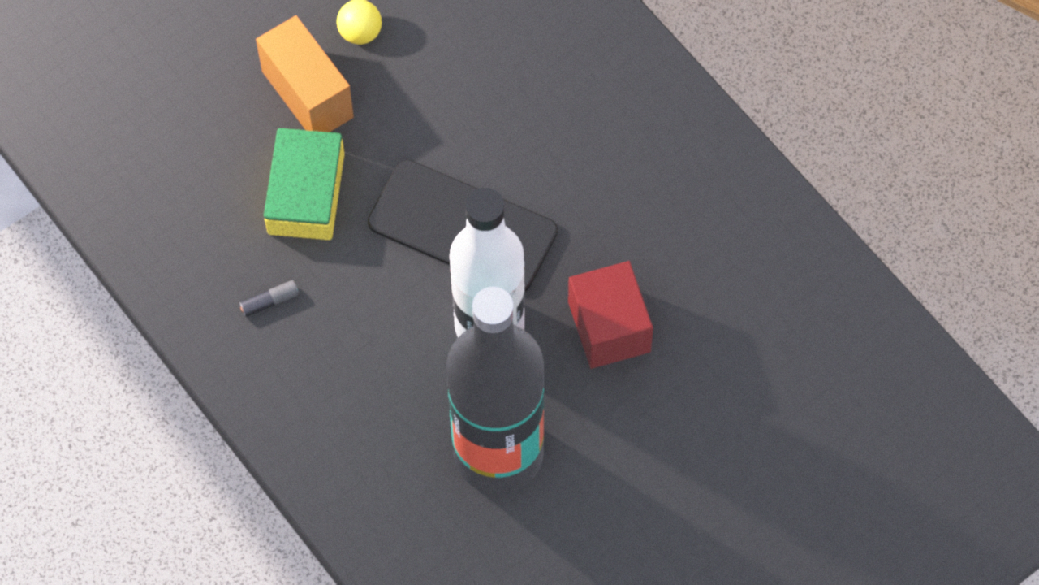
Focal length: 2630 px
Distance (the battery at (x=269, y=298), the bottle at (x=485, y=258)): 0.25 meters
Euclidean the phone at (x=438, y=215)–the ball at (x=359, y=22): 0.19 meters
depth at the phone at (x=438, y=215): 2.31 meters
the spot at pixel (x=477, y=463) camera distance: 2.15 meters
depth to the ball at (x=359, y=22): 2.35 meters
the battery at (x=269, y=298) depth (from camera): 2.27 meters
